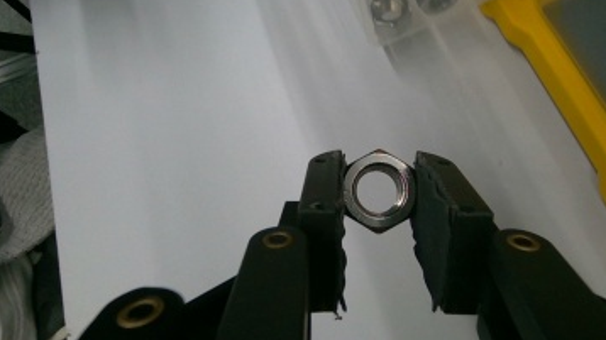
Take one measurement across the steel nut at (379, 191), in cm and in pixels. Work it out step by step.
Real size ~ 1.9 cm
Edges: (345, 174), (412, 208)
Apparent size = sqrt((412 - 345)**2 + (208 - 174)**2) = 75 px
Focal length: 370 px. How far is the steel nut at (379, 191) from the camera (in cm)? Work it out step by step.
Distance from the camera = focal length * real size / apparent size = 370 * 1.9 / 75 = 9.4 cm
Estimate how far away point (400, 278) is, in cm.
18.4
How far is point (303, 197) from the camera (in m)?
0.082
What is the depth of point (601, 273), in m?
0.172
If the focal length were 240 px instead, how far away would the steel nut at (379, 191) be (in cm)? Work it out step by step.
Distance from the camera = focal length * real size / apparent size = 240 * 1.9 / 75 = 6.1 cm
